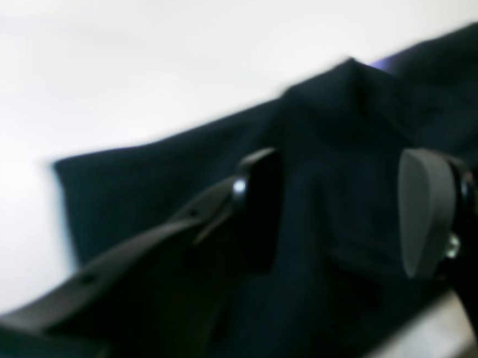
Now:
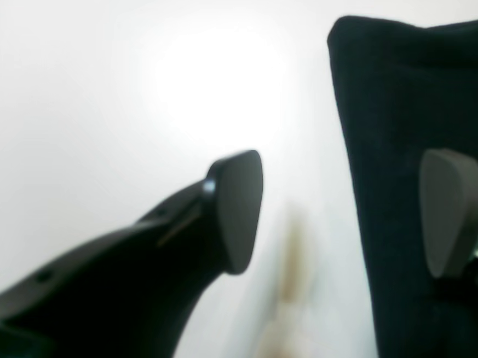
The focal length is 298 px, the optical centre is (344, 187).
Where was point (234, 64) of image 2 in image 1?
[7, 176]
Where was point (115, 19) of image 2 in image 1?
out of view
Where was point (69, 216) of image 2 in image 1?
out of view
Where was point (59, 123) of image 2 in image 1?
out of view
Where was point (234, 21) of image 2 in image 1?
[0, 140]
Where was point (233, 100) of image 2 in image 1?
[12, 206]
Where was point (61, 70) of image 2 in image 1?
out of view
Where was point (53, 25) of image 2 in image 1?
out of view
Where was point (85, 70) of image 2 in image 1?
out of view
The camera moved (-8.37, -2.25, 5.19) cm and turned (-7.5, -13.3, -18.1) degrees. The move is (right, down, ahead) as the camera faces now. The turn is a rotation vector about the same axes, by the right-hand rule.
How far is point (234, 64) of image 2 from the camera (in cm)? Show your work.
In image 1: (7, 176)
Lens distortion: too large to triangulate
Depth ≈ 15.6 cm
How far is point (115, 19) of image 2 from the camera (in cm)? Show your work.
In image 1: out of view, so can't triangulate
Depth ≈ 15.3 cm
